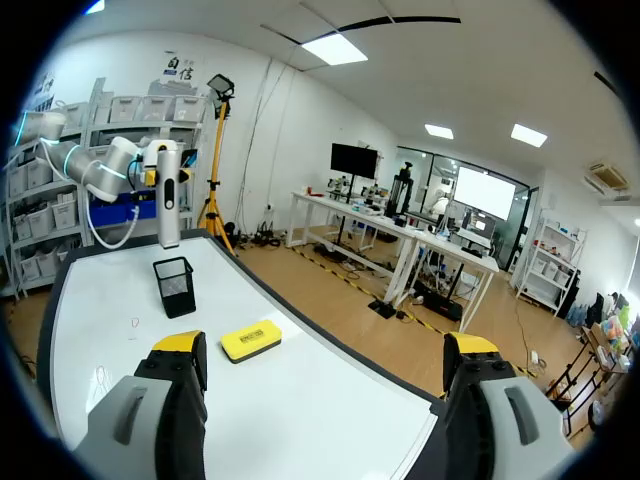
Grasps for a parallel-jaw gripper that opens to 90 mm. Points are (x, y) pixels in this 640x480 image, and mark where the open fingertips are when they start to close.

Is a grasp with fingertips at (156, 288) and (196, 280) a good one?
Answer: Yes

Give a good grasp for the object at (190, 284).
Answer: [[156, 289], [194, 277]]

